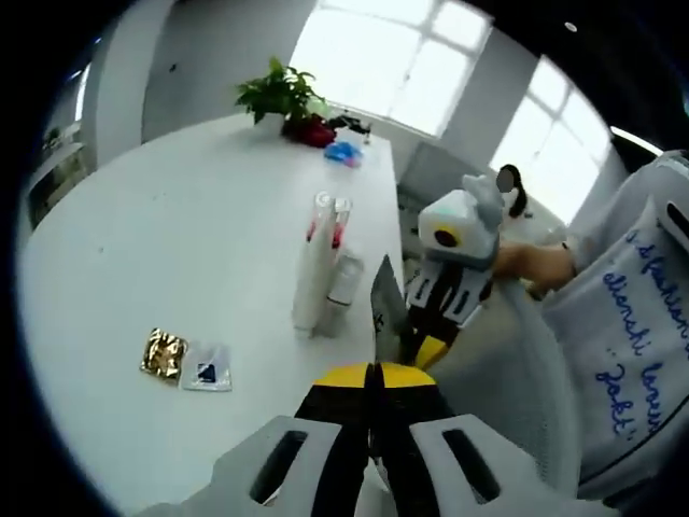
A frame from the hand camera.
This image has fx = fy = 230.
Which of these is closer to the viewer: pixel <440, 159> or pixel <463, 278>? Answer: Pixel <463, 278>.
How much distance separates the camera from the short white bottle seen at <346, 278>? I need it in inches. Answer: 8.7 in.
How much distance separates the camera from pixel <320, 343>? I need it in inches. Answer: 11.0 in.
